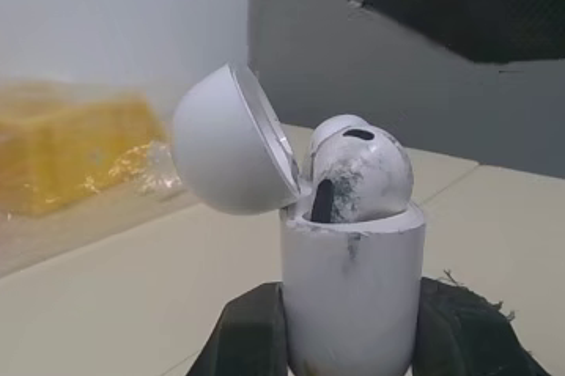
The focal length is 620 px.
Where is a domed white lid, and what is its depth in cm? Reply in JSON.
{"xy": [233, 143], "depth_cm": 7.9}
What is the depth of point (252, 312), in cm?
8.5
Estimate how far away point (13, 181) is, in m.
0.471
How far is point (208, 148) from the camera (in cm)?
8.0
